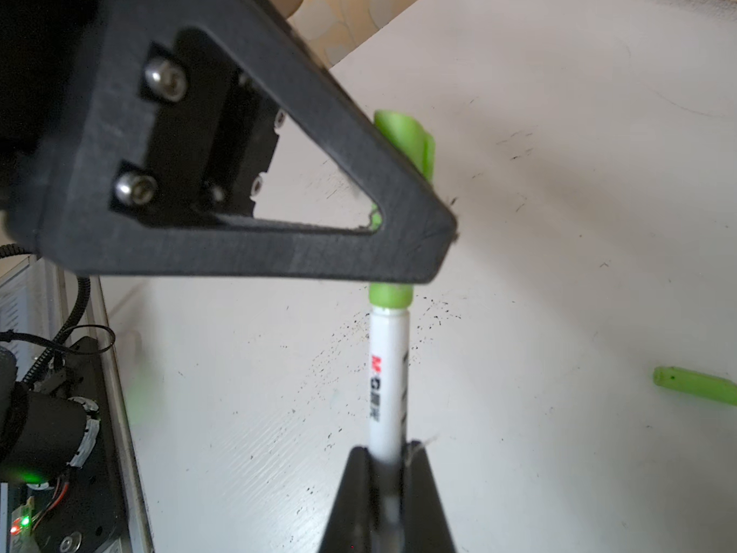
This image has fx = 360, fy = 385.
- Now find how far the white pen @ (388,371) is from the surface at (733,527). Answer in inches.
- 9.4 inches
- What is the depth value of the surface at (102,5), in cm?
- 6.1 centimetres
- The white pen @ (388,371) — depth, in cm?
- 8.7 centimetres
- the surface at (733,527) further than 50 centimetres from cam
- Nope
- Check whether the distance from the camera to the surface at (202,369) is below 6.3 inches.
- Nope
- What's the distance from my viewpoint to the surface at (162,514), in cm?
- 29.3 centimetres
